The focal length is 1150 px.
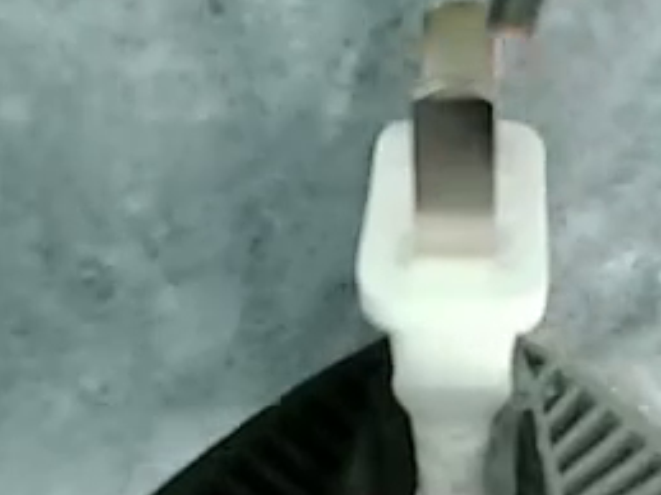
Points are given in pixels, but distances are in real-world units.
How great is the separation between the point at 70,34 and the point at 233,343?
34 millimetres

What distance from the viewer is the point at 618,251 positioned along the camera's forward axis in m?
0.11

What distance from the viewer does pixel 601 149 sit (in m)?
0.10

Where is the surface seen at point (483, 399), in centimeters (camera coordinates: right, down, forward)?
(1.5, 1.5, 11.1)

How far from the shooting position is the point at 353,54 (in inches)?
3.80

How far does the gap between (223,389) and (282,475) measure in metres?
0.01

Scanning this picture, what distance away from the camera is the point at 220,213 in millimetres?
106

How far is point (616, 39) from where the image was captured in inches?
3.78

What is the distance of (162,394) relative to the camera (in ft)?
0.39

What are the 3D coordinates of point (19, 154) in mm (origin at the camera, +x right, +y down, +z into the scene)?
(-26, -8, 102)

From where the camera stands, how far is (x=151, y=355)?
115mm

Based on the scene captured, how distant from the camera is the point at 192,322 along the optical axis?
0.11 meters

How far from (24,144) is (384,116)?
30 mm

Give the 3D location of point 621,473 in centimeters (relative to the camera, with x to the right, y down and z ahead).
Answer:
(2.5, 2.0, 10.0)

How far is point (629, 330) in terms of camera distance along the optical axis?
0.11 meters

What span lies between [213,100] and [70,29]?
12mm
